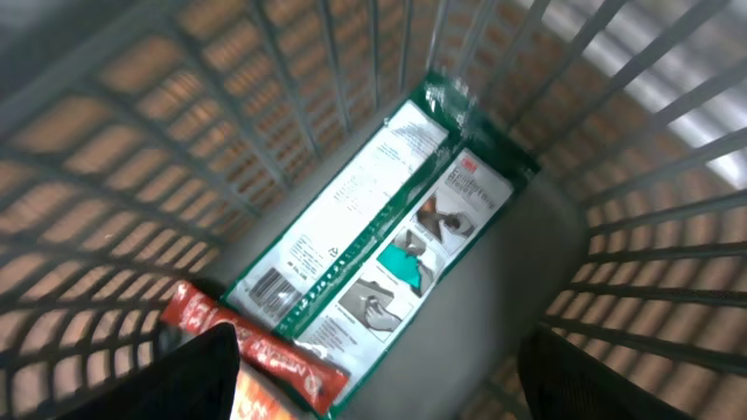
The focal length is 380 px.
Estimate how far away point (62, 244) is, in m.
0.181
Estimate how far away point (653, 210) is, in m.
0.272
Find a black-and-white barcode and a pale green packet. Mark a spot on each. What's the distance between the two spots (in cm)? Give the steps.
Black-and-white barcode: pixel (273, 293), depth ≈ 31.9 cm
Pale green packet: pixel (335, 286), depth ≈ 32.0 cm
Gap in the image plane ≈ 5.2 cm
Depth gap = 32.0 - 31.9 = 0.1 cm
Total distance = sqrt(gap in the image plane^2 + depth gap^2) = sqrt(5.2^2 + 0.1^2) = 5.2 cm
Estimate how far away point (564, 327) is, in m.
0.282
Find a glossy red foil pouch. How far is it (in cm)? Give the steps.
Pixel: (193, 313)
Opposite edges: (171, 298), (336, 395)
Span in pixels = sqrt((336 - 171)^2 + (395 - 298)^2) = 191 px
Physical span ≈ 15.4 cm
Depth = focal length * physical span / span in pixels = 380 * 15.4 / 191 = 30.6 cm
